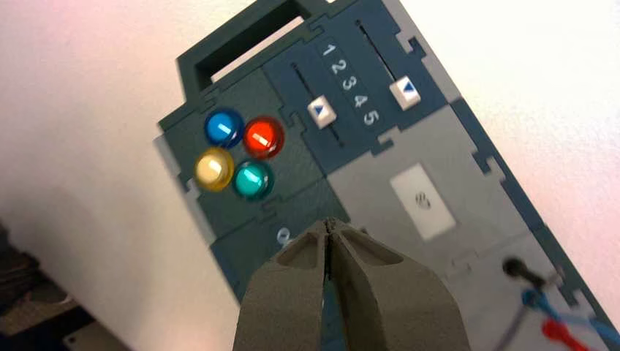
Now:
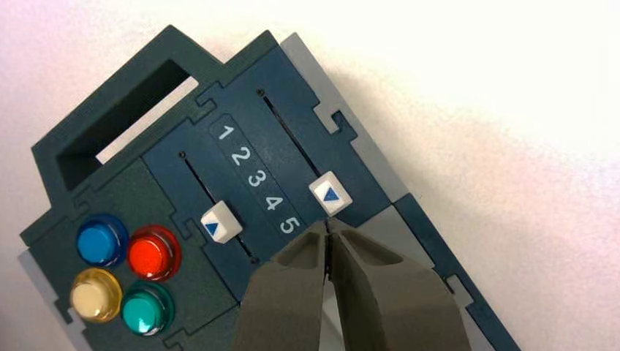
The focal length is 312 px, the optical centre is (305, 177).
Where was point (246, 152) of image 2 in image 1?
[343, 64]
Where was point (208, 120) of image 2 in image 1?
[317, 40]
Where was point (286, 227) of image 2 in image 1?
[368, 118]
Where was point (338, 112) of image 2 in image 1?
[414, 38]
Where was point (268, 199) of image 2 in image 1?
[356, 97]
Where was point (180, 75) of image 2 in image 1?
[290, 15]
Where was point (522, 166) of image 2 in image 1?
[544, 113]
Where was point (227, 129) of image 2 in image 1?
[330, 47]
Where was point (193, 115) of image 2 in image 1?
[305, 37]
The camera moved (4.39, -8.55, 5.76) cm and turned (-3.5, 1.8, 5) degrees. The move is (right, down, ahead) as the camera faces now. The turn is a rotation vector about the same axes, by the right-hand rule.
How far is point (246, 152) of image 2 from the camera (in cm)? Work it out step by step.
In image 1: (343, 64)
Lens distortion: small
With the camera's turn undone = (343, 64) rotated by (3.5, -1.8, -5) degrees = (323, 40)
Disparity in y = 40 - 152 = -112 px
Pixels from centre = 40 - 177 = -137 px
Depth = (focal length * move down - pixels from centre * move ahead) / disparity = (312 * (-8.55) - (-137) * 5.76) / (-112) = (-2667.6 - (-789.12)) / (-112) = -1878.48 / (-112) = 16.8 cm
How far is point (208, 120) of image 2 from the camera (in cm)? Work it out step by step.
In image 1: (317, 40)
Lens distortion: small
With the camera's turn undone = (317, 40) rotated by (3.5, -1.8, -5) degrees = (294, 17)
Disparity in y = 17 - 120 = -103 px
Pixels from centre = 17 - 177 = -160 px
Depth = (focal length * move down - pixels from centre * move ahead) / disparity = (312 * (-8.55) - (-160) * 5.76) / (-103) = (-2667.6 - (-921.6)) / (-103) = -1746 / (-103) = 17.0 cm
